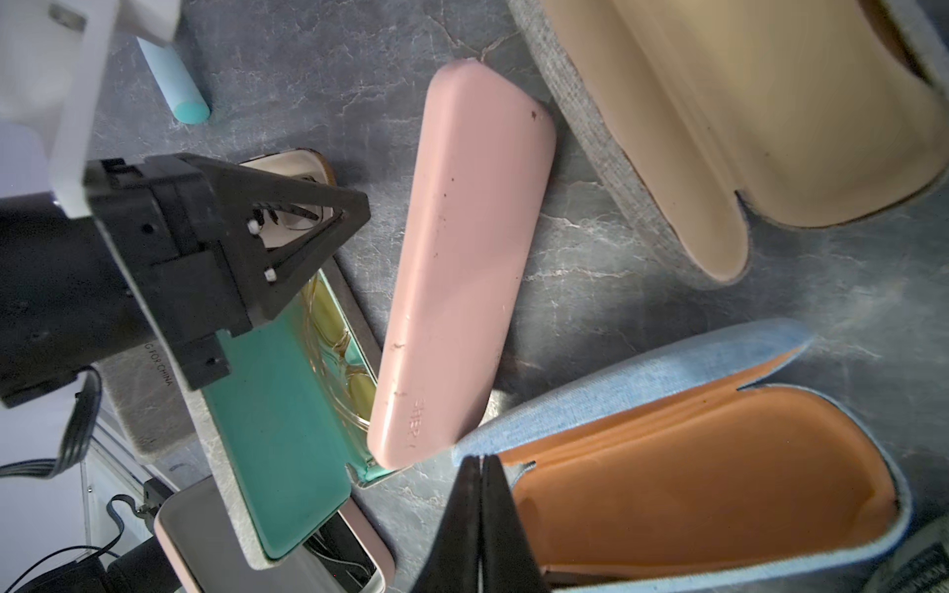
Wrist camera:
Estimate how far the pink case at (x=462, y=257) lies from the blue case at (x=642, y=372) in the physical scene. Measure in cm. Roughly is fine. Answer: About 8 centimetres, straight-line.
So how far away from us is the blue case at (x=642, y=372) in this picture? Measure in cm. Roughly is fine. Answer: It's about 13 centimetres away.
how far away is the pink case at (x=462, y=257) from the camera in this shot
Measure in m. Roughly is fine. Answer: Looks like 0.14 metres.
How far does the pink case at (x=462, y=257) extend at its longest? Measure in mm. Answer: I'd put the pink case at (x=462, y=257) at 163 millimetres.
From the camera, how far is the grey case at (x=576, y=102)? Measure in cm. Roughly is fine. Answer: Roughly 12 centimetres from the viewpoint.
